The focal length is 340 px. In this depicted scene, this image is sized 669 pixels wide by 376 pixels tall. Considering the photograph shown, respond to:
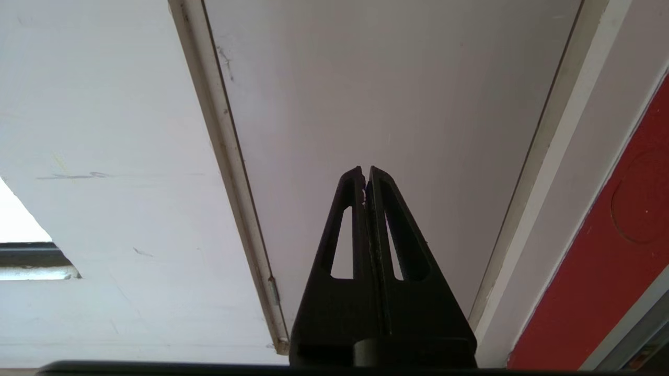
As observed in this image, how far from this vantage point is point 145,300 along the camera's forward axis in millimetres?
838

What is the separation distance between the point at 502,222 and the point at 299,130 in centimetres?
44.8

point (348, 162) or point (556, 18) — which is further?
point (348, 162)

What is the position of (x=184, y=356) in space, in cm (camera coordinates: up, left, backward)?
(-49.7, 46.5, -102.1)

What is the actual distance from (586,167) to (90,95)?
79.5 centimetres

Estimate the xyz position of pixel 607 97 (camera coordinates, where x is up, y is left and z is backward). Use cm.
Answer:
(13.8, -39.0, -48.5)

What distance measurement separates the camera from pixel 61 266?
812 mm

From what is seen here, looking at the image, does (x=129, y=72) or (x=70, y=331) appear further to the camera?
(x=70, y=331)

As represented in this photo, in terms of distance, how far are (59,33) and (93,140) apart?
166mm

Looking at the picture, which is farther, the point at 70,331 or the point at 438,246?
the point at 70,331

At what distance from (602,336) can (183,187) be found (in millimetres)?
782

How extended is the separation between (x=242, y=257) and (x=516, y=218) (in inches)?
22.53

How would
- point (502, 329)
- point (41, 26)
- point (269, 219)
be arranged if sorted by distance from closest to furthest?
point (41, 26), point (269, 219), point (502, 329)

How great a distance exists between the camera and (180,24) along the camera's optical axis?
453 millimetres

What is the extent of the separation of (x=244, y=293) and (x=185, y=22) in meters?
0.586

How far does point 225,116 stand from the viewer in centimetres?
56.1

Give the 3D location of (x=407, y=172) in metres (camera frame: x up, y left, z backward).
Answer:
(0.038, -0.129, -0.620)

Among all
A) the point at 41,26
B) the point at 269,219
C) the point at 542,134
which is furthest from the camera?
the point at 269,219

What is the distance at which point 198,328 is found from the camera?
912mm

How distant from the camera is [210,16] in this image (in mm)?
466

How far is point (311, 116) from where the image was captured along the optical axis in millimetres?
556

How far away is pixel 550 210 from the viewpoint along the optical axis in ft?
2.021

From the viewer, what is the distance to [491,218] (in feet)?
2.238
